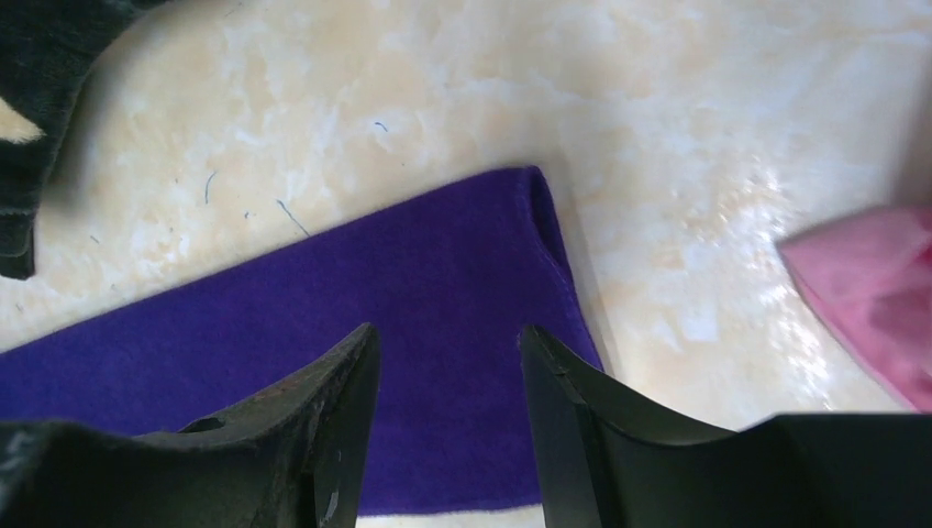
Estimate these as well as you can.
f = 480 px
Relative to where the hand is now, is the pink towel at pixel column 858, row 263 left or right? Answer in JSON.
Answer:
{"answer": "right"}
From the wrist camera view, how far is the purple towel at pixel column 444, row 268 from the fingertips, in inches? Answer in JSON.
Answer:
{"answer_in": 2.5}
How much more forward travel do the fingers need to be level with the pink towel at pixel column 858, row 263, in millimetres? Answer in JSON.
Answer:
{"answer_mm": 13}
